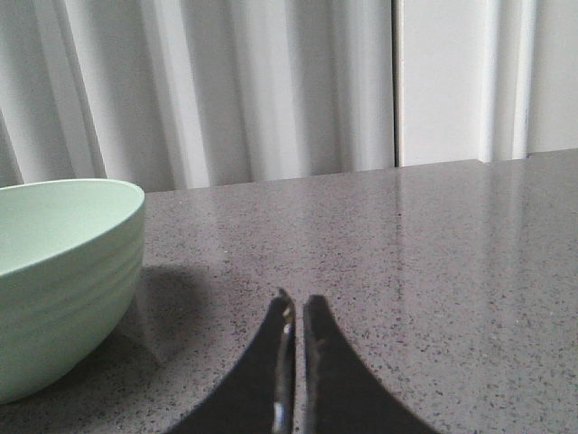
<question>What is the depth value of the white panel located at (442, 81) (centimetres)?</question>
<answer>62.5 cm</answer>
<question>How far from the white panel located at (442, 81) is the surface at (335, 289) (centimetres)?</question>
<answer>40.6 cm</answer>
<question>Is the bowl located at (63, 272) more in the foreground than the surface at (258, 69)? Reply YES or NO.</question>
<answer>YES</answer>
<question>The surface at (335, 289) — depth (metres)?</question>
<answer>0.350 m</answer>
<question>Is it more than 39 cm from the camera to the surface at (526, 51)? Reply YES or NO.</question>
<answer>YES</answer>
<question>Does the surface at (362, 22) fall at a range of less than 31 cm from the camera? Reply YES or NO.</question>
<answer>NO</answer>
